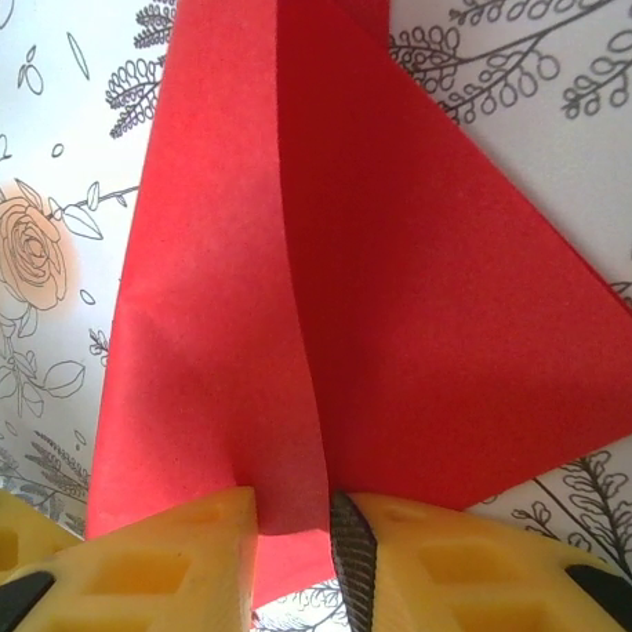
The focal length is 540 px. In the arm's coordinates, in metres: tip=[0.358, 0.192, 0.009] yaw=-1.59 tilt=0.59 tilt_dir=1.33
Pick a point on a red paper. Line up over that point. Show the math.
Red paper: at (351, 311)
Going straight down, the gripper lands at: (308, 508)
Error right in the image ~ 0.009 m
Error up in the image ~ 0.038 m
Image right, in the arm's axes = (cos(yaw), sin(yaw)) = (cos(-1.59), sin(-1.59)) = (-0.019, -1.000)
Image up, in the arm's axes = (-sin(yaw), cos(yaw)) = (1.000, -0.019)
Move = error right * image right + error up * image up = 0.009 * (-0.019, -1.000) + 0.038 * (1.000, -0.019) = (0.038, -0.010) m
Goal = tip + move = (0.358, 0.192) + (0.038, -0.010) = (0.396, 0.182) m
Length of the move = sqrt(0.038**2 + (-0.010)**2) = 0.039 m
Lined up to begin with (within 0.02 m)? 0.039 >= 0.02, so no
